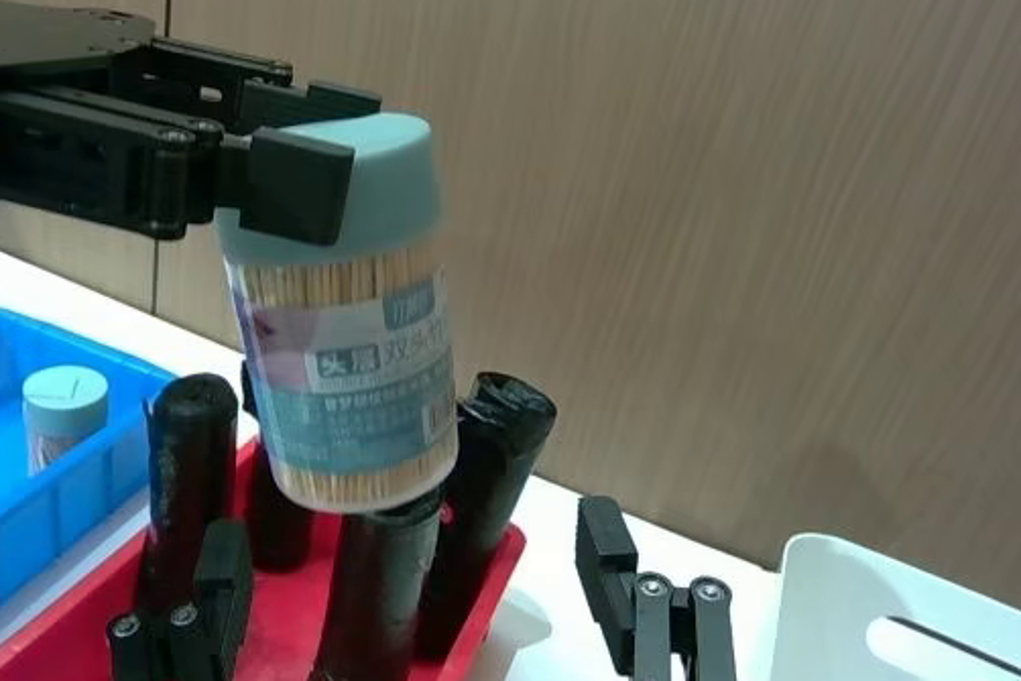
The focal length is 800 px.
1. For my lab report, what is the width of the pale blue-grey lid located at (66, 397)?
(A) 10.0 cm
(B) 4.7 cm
(B) 4.7 cm
